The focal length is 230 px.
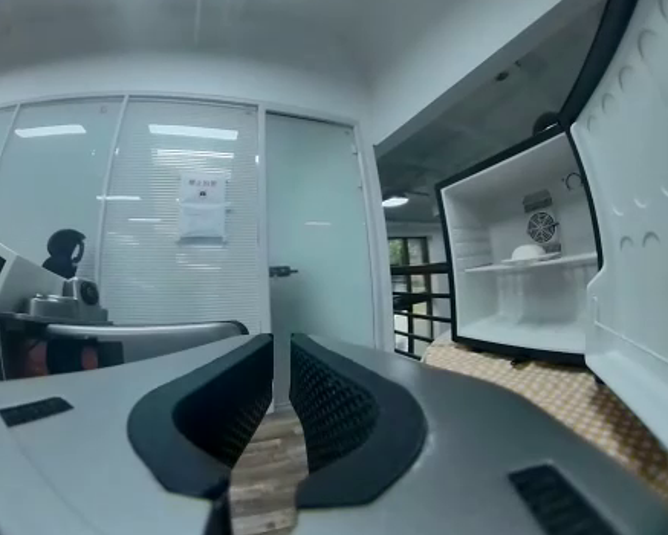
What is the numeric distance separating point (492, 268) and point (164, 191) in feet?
5.60

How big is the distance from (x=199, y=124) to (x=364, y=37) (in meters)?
2.11

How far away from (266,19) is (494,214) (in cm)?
275.4

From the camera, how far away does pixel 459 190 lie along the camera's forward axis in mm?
632

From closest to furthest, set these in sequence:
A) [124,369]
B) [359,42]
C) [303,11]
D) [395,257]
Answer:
[124,369]
[303,11]
[359,42]
[395,257]

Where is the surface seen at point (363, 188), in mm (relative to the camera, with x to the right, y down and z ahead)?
(273, -683, 1995)

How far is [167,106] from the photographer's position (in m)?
1.17

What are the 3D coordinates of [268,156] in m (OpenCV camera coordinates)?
(-0.483, -0.844, 1.583)

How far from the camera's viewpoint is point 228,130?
1.41 metres

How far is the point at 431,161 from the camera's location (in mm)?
3306

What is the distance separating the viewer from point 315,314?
174.8cm

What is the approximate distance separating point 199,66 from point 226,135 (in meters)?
0.77

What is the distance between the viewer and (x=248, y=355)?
98 mm

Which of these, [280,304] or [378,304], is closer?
[280,304]

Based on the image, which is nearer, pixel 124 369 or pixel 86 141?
pixel 124 369

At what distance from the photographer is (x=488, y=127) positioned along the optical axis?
8.471 ft

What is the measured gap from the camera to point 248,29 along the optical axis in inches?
57.03

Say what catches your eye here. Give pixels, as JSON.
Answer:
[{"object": "plate", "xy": [535, 249]}]
